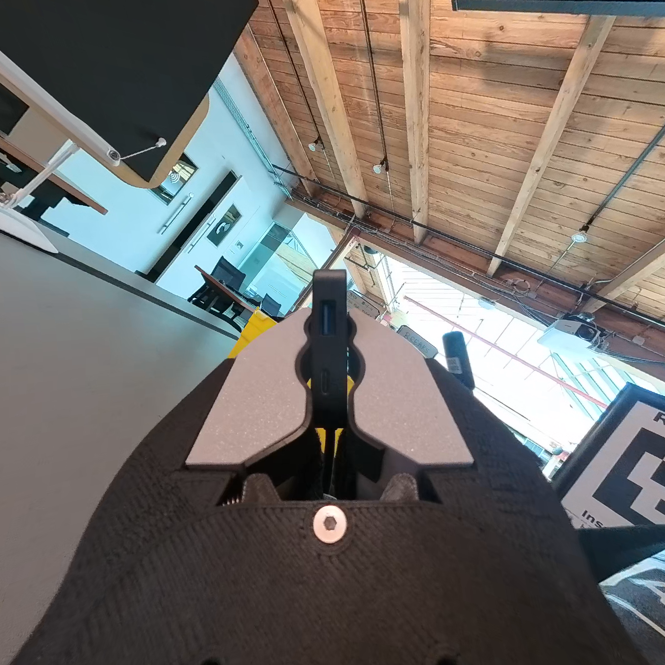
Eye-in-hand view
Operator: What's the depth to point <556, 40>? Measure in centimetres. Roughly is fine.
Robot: Approximately 190cm.
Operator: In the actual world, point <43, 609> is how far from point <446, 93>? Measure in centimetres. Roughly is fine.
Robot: Approximately 367cm.
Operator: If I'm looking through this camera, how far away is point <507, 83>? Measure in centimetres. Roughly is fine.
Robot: Approximately 228cm.
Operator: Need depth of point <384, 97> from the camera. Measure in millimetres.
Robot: Approximately 3104mm.
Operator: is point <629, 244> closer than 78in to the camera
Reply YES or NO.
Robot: NO.
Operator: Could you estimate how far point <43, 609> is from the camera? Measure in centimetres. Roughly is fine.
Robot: Approximately 9cm.
